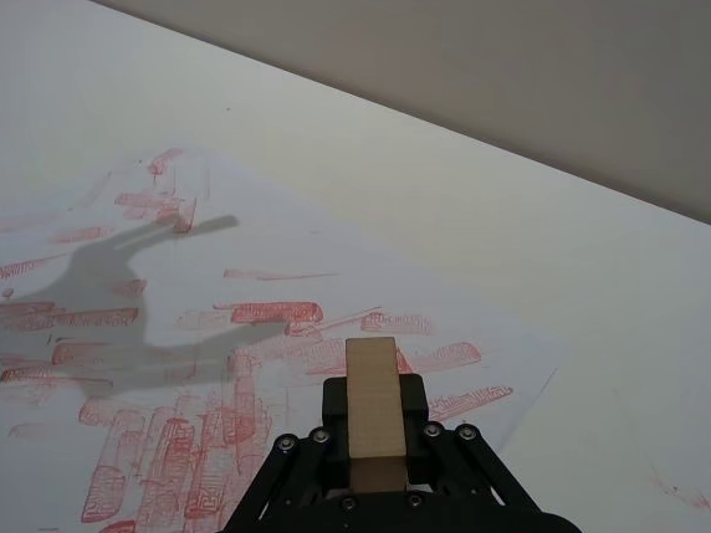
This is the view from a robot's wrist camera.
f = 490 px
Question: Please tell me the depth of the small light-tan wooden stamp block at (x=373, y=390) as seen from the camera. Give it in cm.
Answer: 15.4 cm

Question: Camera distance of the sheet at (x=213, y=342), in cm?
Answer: 22.0 cm

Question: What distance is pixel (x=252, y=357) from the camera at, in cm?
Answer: 21.4 cm

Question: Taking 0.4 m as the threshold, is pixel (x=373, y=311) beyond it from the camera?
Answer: no

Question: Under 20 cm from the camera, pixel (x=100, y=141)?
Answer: no

